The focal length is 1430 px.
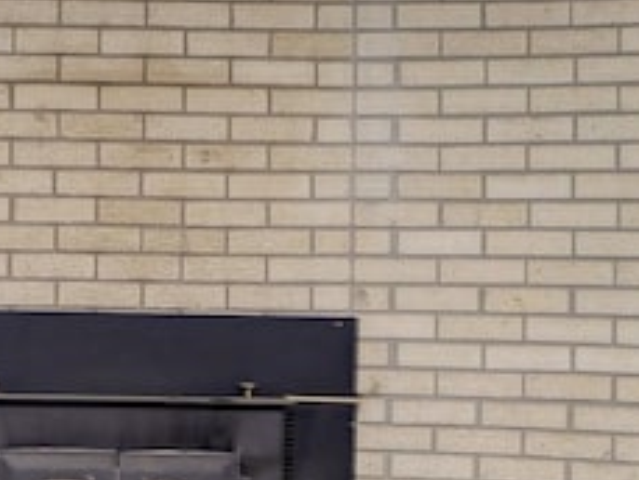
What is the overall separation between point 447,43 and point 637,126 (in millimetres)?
536

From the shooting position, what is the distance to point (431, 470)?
155 inches

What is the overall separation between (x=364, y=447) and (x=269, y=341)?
1.28 feet

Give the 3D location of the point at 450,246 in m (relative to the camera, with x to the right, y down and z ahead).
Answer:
(0.35, 0.02, 3.94)

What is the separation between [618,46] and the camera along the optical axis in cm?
394

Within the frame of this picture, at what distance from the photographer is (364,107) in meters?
3.93

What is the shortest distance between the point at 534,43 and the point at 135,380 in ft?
4.57

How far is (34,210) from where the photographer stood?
3.78 meters

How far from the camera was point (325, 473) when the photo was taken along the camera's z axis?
3876 millimetres

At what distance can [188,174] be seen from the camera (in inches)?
152

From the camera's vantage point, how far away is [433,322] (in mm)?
3938

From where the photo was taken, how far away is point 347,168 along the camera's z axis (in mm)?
3926

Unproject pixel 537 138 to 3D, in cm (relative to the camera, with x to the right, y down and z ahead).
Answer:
(57, -27, 394)

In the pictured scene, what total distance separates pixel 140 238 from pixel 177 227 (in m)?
0.10

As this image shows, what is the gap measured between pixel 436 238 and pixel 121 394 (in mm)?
945

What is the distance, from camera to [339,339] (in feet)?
12.8

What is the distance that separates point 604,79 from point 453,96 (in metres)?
0.39

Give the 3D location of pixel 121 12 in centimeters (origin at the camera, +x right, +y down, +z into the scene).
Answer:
(-53, -61, 385)
